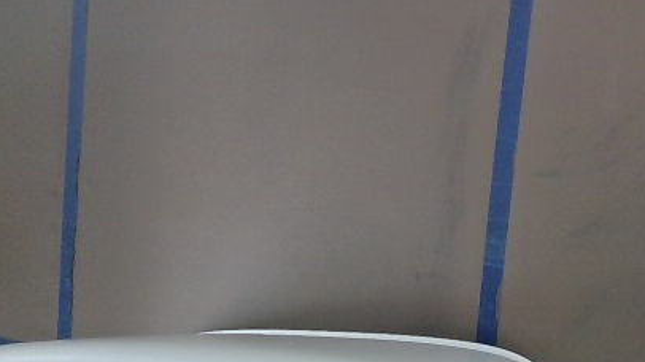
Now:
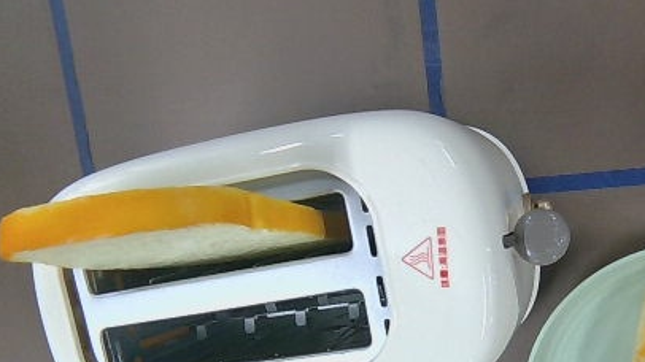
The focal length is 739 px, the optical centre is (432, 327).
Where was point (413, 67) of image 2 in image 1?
[469, 262]
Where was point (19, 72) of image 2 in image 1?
[24, 166]
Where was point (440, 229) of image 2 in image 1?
out of view
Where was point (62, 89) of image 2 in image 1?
[64, 195]
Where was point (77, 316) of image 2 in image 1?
out of view
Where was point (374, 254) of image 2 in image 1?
out of view
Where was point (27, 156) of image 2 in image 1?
[10, 260]
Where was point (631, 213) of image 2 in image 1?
out of view
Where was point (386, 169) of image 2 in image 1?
out of view
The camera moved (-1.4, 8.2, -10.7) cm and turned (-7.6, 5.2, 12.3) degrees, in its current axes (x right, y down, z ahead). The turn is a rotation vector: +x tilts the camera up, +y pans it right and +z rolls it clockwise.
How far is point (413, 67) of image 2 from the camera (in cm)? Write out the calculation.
Same point in image 1: (469, 262)
Lens distortion: small
With the camera's turn undone = (469, 262) rotated by (7.6, -5.2, -12.3) degrees = (377, 163)
Disparity in y = 163 − 67 = 96 px
Pixels from centre = 163 − 327 = -164 px
Depth = (focal length × move down − pixels from centre × move ahead) ÷ disparity = (739 × 8.2 − (-164) × (-10.7)) ÷ 96 = (6059.8 − 1754.8) ÷ 96 = 4305 ÷ 96 = 44.8 cm
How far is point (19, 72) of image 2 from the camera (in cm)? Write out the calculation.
Same point in image 1: (24, 166)
Lens distortion: small
With the camera's turn undone = (24, 166) rotated by (7.6, -5.2, -12.3) degrees = (-122, 156)
Disparity in x = -122 − 19 = -141 px
Pixels from centre = -122 − 432 = -554 px
Depth = (focal length × move right − pixels from centre × move ahead) ÷ disparity = (739 × (-1.4) − (-554) × (-10.7)) ÷ (-141) = (-1034.6 − 5927.8) ÷ (-141) = -6962.4 ÷ (-141) = 49.4 cm
